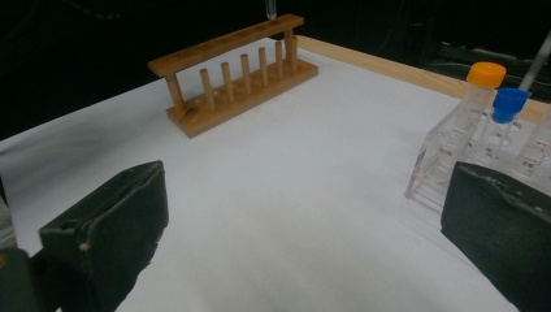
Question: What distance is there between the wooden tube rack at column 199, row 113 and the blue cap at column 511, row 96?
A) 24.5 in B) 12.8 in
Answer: B

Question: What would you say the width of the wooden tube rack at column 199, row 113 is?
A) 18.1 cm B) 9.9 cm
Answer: B

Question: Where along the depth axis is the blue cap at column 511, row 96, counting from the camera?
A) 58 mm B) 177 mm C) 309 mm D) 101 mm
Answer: B

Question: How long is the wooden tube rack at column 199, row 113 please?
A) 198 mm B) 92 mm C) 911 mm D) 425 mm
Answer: A

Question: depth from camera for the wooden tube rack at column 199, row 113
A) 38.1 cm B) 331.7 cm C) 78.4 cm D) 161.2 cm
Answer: A

